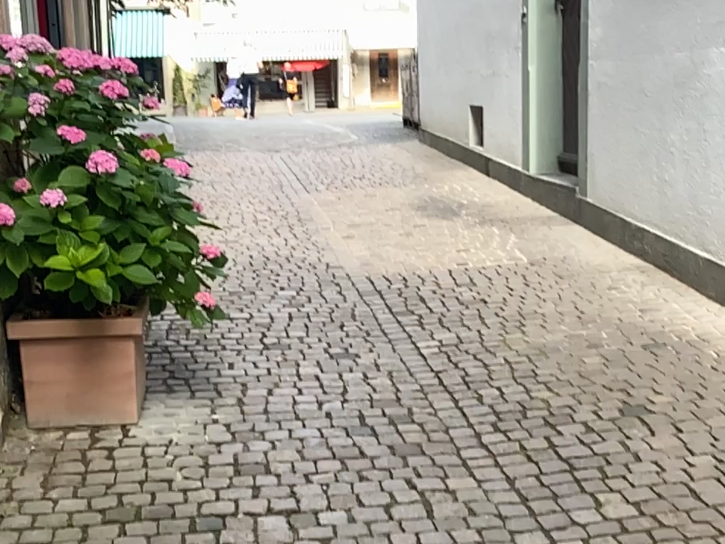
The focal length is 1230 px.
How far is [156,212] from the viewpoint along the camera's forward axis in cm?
426

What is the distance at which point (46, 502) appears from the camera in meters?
3.65

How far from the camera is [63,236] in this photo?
401 cm

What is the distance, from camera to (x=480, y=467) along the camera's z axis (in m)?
3.90

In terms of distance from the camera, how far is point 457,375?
192 inches

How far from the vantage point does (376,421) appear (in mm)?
4351

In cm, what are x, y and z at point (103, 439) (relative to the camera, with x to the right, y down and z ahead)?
(-88, 57, 422)

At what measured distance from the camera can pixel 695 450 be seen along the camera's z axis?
3.96 m

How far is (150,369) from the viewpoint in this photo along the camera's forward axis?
497 centimetres

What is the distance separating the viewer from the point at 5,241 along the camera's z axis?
4015 mm
